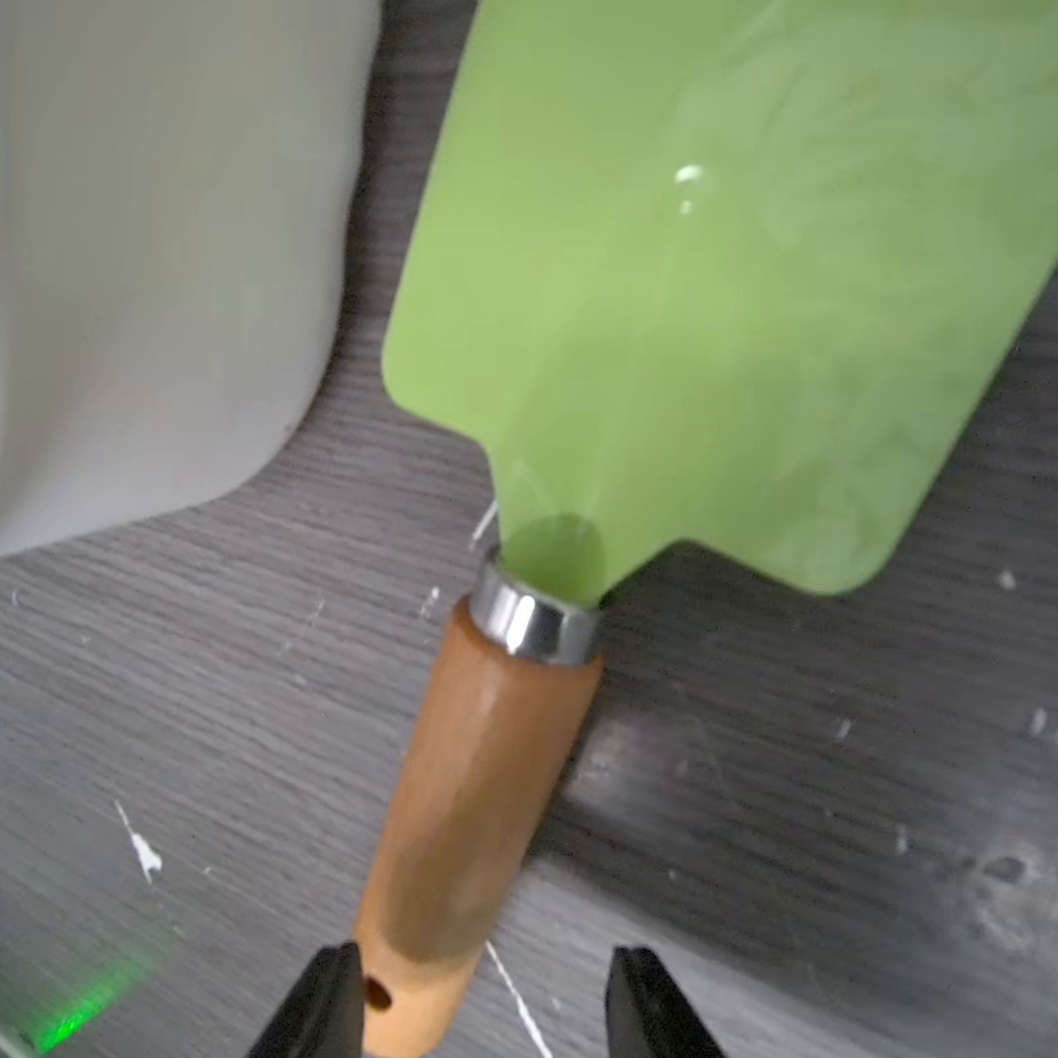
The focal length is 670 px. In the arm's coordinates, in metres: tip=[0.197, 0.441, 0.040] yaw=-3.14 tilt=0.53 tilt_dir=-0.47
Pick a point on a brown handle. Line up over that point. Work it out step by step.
Brown handle: pixel (501, 715)
Where the gripper would land: (565, 881)
Offset right in the image: about -0.001 m
Offset up in the image: about 0.037 m
Image right, in the arm's axes = (cos(yaw), sin(yaw)) = (cos(-3.14), sin(-3.14)) = (-1.000, -0.002)
Image up, in the arm's axes = (-sin(yaw), cos(yaw)) = (0.002, -1.000)
Move = offset right * image right + offset up * image up = -0.001 * (-1.000, -0.002) + 0.037 * (0.002, -1.000) = (0.001, -0.037) m
New position = tip + move = (0.197, 0.441) + (0.001, -0.037) = (0.198, 0.404) m
Length of the move = sqrt(0.001^2 + (-0.037)^2) = 0.037 m
Lined up already (within 0.02 m)? 0.037 >= 0.02, so no
